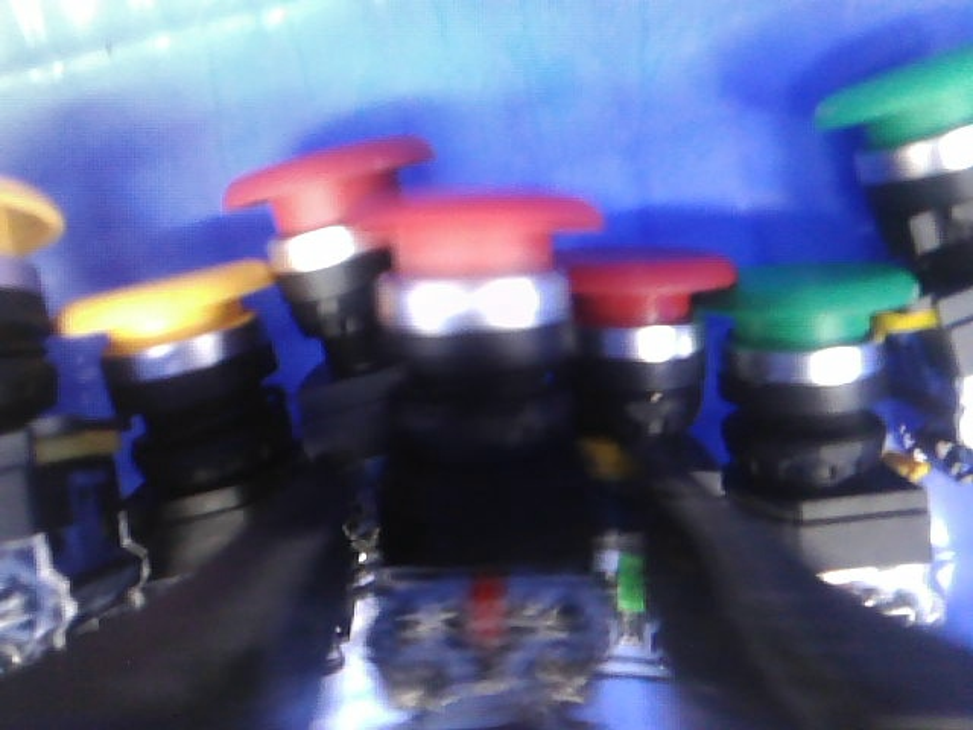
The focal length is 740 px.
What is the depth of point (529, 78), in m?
0.153
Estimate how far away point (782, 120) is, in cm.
15.6
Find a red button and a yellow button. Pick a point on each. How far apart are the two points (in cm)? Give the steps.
Red button: pixel (312, 190), depth: about 12.4 cm
Yellow button: pixel (187, 304), depth: about 12.3 cm
Offset across the image: about 2.8 cm
Depth offset = 12.4 - 12.3 = 0.1 cm
Total distance = sqrt(offset across the image^2 + depth offset^2) = sqrt(2.8^2 + 0.1^2) = 2.8 cm
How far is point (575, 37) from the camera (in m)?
0.153
